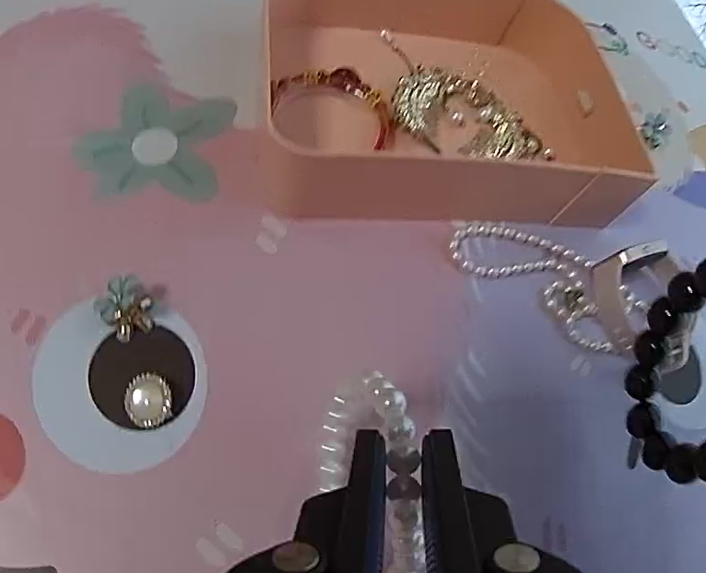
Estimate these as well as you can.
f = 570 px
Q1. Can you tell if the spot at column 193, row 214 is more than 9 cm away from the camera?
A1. Yes

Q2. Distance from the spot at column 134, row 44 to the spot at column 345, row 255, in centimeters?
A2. 16.3 cm

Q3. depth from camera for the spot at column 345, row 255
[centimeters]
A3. 23.8 cm

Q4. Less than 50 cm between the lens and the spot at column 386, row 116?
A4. Yes

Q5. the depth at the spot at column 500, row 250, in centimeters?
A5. 25.5 cm

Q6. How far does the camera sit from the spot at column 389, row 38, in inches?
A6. 11.6 in

